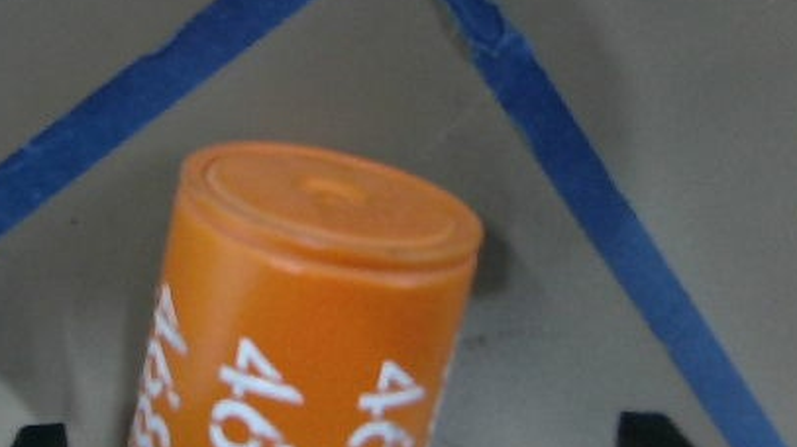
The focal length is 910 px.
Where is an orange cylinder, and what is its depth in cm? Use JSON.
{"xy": [318, 267], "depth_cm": 12.4}
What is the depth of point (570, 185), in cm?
16.9
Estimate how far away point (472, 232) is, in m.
0.149
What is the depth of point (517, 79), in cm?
16.3
